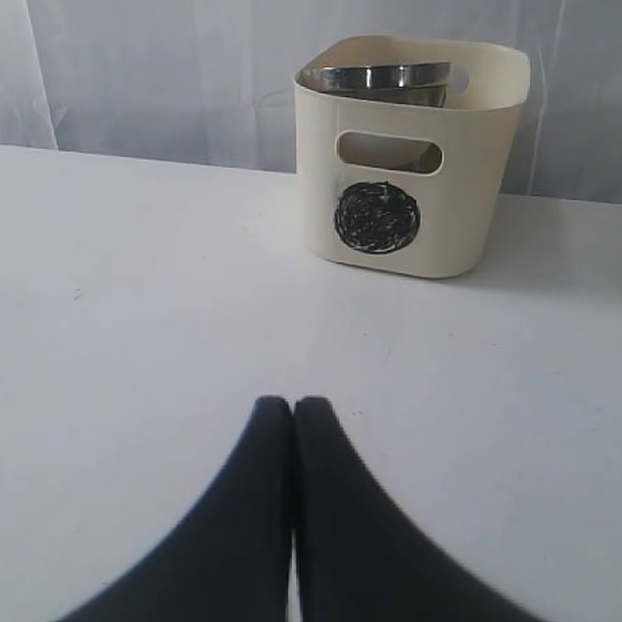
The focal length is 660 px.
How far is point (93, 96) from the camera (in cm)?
81.3
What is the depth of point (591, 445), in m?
0.376
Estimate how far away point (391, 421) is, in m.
0.387
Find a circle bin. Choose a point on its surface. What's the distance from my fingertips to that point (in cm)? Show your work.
Where the fingertips would meet: at (292, 445), depth ≈ 12.0 cm
Circle bin: at (409, 161), depth ≈ 48.7 cm
Forward = object depth − fingertip depth = 48.7 − 12.0 = 36.7 cm
Right of the fingertips ≈ 9.0 cm
Down from the fingertips ≈ -10.9 cm
Straight-line distance = √(forward² + right² + down²) = √(36.7² + 9.0² + (-10.9)²) = 39.3 cm
